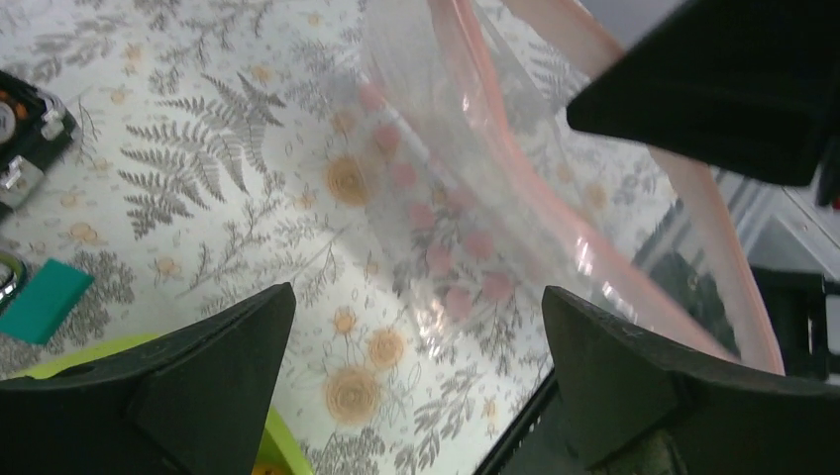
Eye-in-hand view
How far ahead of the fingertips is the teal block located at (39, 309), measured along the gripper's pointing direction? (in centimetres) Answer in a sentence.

The along-axis distance from the fingertips to the teal block located at (39, 309) works out to 5.6 cm.

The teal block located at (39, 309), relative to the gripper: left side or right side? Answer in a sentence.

Horizontally, the teal block located at (39, 309) is offset from the gripper to the left.

